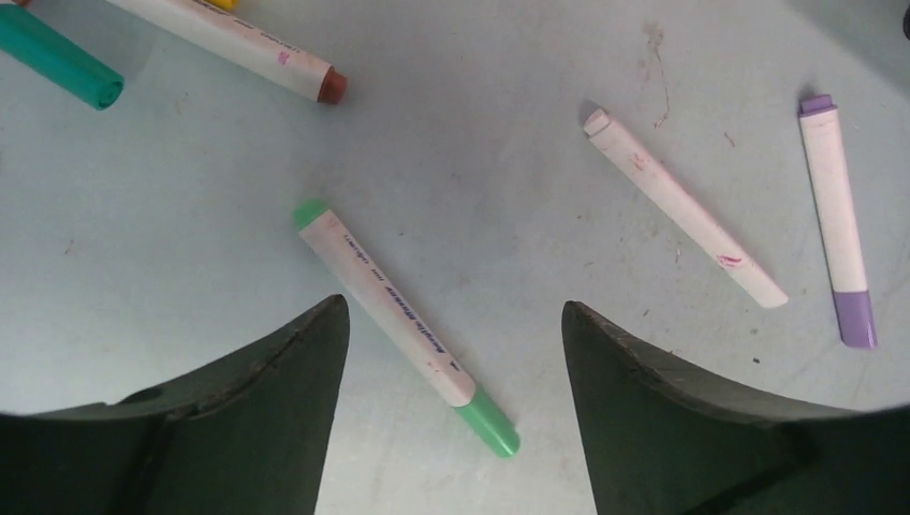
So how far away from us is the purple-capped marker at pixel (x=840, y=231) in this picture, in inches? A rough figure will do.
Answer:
8
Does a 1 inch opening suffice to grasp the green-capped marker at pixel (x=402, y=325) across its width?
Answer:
yes
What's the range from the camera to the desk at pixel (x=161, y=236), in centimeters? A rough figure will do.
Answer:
15
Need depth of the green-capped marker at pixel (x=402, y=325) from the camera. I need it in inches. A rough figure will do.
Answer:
7
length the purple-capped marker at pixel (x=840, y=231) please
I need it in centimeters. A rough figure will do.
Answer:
12
